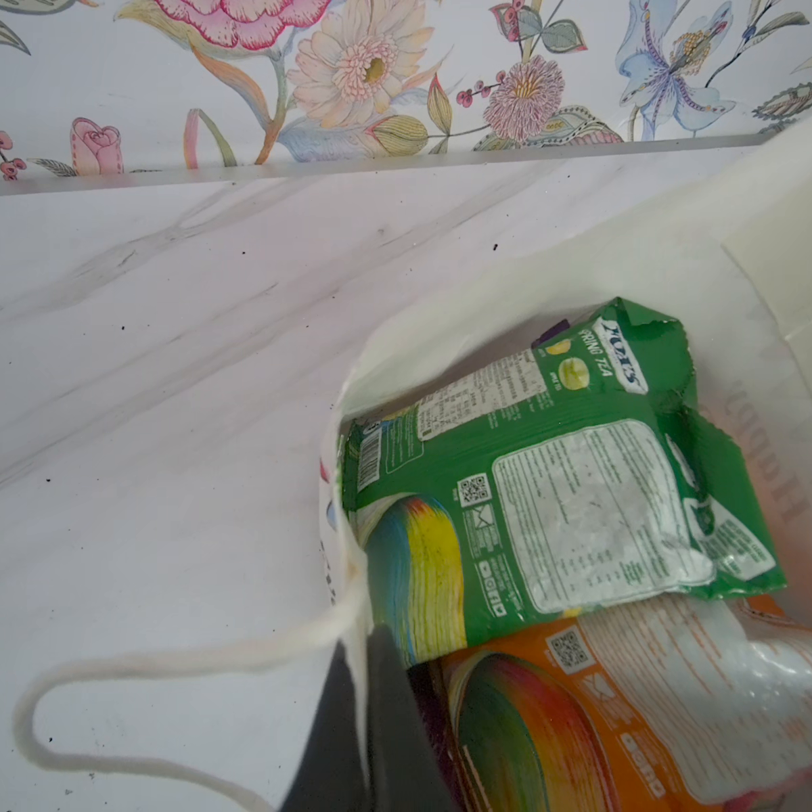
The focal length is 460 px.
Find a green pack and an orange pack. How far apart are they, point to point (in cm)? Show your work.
Green pack: pixel (551, 492), depth ≈ 16.5 cm
Orange pack: pixel (678, 703), depth ≈ 14.1 cm
Offset across the image ≈ 6.4 cm
Depth offset = 16.5 - 14.1 = 2.4 cm
Straight-line distance = √(offset across the image² + depth offset²) = √(6.4² + 2.4²) = 6.8 cm
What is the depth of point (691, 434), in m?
0.170
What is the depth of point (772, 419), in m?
0.171
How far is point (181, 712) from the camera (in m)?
0.284
